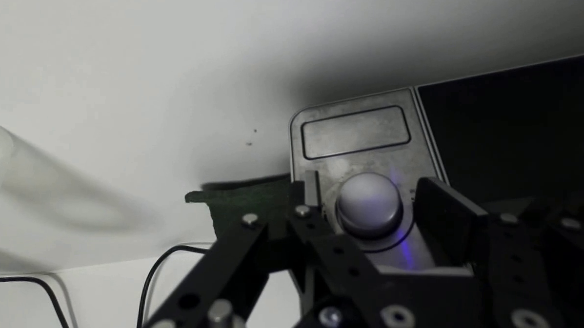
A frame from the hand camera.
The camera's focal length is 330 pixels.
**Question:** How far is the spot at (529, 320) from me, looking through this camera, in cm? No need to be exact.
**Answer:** Around 7 cm.

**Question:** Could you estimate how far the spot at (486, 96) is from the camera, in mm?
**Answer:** 187 mm from the camera.

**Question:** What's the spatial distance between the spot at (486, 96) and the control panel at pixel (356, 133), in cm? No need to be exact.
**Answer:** My estimate is 7 cm.

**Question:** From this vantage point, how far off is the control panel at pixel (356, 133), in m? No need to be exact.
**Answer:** About 0.19 m from the camera.

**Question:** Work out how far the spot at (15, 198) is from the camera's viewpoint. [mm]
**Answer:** Maybe 321 mm.

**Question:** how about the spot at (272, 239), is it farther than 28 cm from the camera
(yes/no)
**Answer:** no

